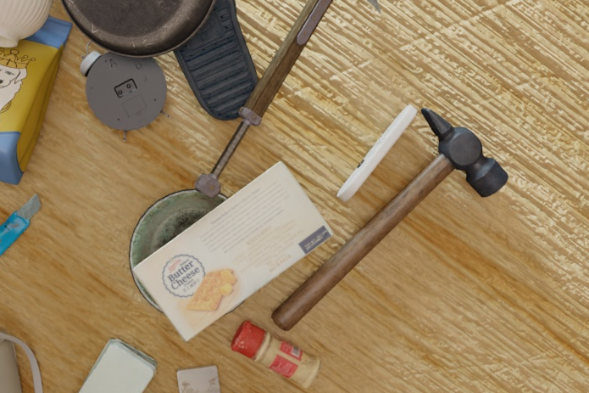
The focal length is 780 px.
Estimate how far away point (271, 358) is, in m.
0.922
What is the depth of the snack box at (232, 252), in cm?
88.4
